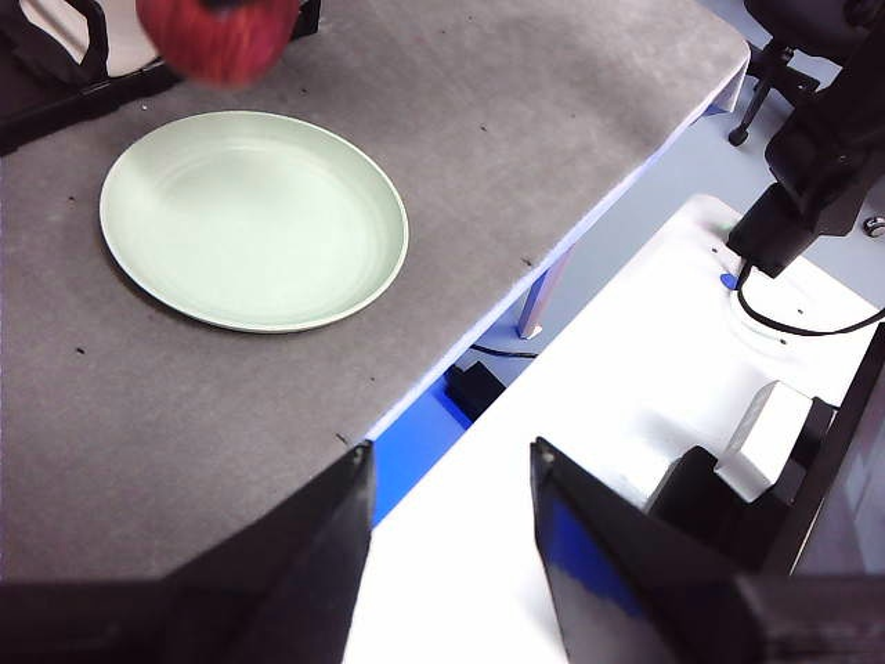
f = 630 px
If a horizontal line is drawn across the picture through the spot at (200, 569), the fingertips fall above it.
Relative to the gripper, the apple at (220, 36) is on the left.
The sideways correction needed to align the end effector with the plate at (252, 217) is 14.1cm left.
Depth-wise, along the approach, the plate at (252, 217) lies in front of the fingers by 32.9cm.
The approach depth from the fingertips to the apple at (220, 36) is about 24.7cm.
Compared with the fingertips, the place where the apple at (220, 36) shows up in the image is higher.
